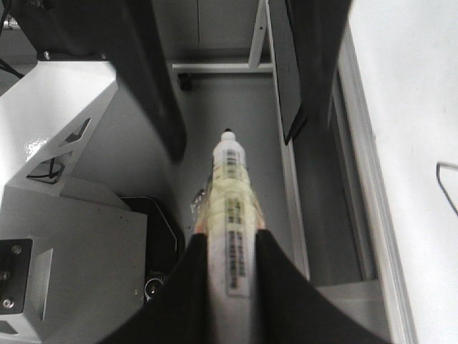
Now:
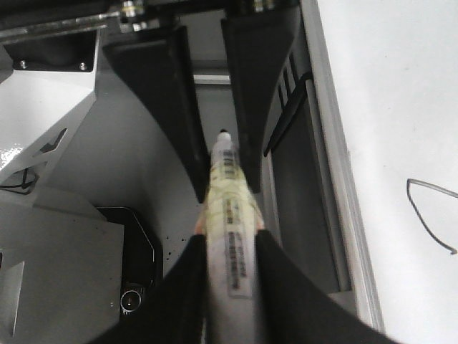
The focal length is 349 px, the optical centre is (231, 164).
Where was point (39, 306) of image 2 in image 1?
[67, 292]
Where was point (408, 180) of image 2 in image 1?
[438, 162]
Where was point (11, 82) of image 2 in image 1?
[35, 73]
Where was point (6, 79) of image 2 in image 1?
[30, 70]
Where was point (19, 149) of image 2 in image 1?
[46, 139]
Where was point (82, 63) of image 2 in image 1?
[103, 52]
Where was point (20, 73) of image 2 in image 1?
[44, 64]
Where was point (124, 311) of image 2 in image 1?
[148, 298]
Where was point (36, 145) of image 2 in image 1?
[62, 135]
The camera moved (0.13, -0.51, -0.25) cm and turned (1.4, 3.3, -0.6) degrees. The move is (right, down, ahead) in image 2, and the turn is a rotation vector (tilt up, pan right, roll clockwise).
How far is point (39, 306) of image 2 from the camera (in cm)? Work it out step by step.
Same point in image 1: (67, 292)
Lens distortion: small
Corrected for the turn = (67, 292) rotated by (-1.4, -3.3, 0.6) degrees = (39, 304)
Disparity in y = 304 − 306 = -2 px, too small to triangulate
Estimated depth ≈ 54.7 cm
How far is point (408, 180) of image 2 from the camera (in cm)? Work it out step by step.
Same point in image 1: (438, 162)
Lens distortion: small
Corrected for the turn = (438, 162) rotated by (-1.4, -3.3, 0.6) degrees = (412, 172)
Disparity in y = 172 − 180 = -8 px, too small to triangulate
Estimated depth ≈ 28.3 cm
